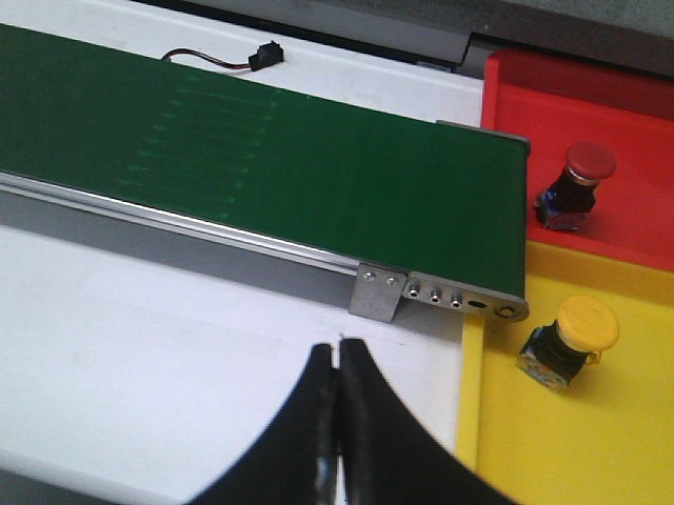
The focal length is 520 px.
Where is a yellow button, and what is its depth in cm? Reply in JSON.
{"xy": [586, 321], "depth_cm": 31.8}
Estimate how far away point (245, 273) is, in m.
0.409
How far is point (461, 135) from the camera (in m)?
0.418
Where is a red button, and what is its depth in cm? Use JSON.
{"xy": [591, 160], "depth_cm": 39.9}
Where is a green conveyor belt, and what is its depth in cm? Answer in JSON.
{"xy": [350, 181], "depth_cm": 38.1}
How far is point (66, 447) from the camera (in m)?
0.327
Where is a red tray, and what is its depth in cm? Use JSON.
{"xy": [551, 100], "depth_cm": 56.1}
